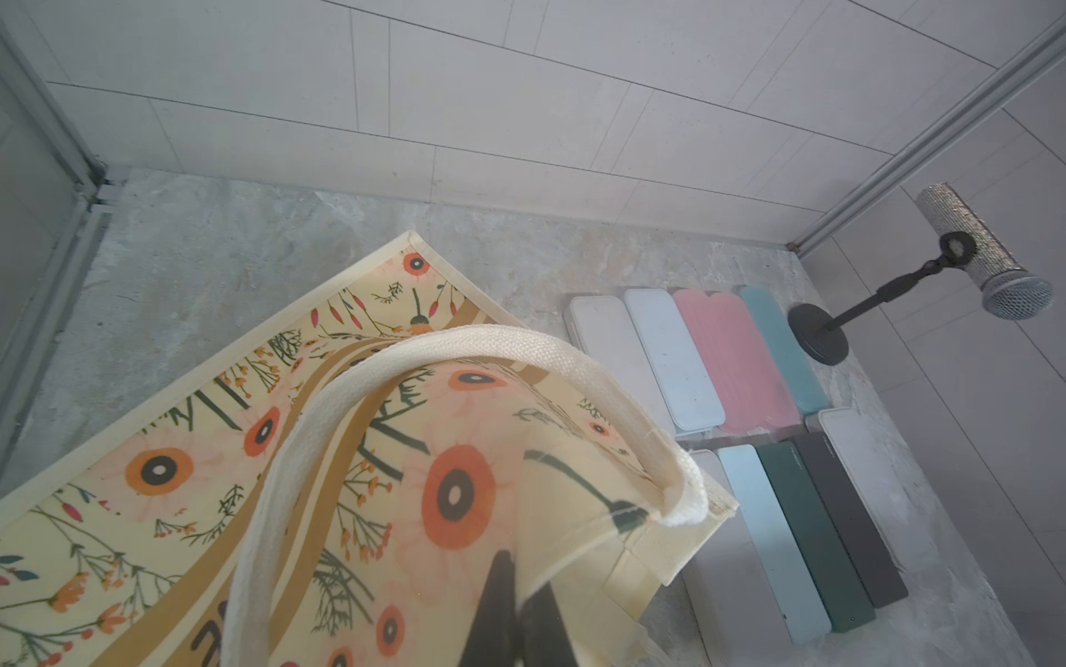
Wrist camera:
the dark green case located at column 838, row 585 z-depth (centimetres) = 43.8
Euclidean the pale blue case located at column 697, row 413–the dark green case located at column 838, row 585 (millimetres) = 239
